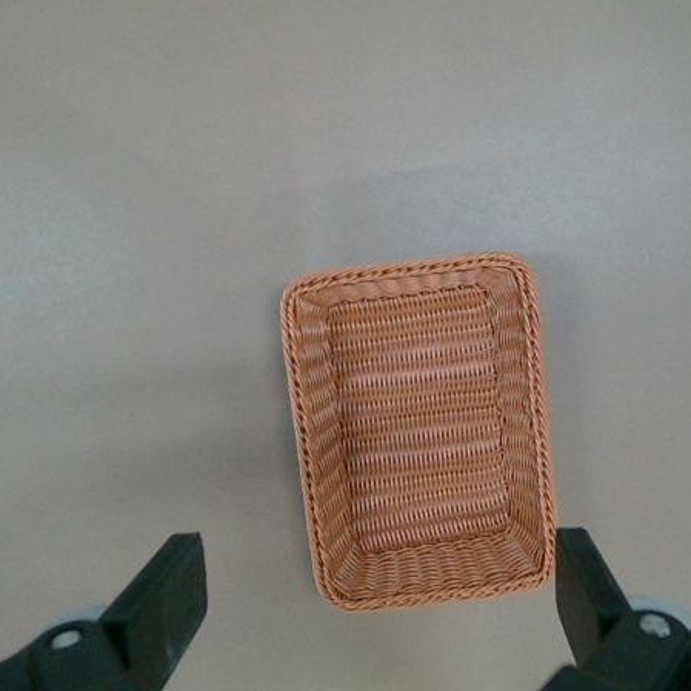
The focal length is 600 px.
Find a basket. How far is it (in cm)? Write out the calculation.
Location: (414, 374)
Opposite edges: (403, 263), (443, 601)
Span in the image = √((443 − 403)² + (601 − 263)²) = 340 px
Real span ≈ 33.9 cm
Depth = focal length × real span ÷ span in the image = 600 × 33.9 ÷ 340 = 59.8 cm
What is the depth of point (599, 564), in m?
0.129
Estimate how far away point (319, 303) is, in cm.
60.4
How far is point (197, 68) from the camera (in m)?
0.598
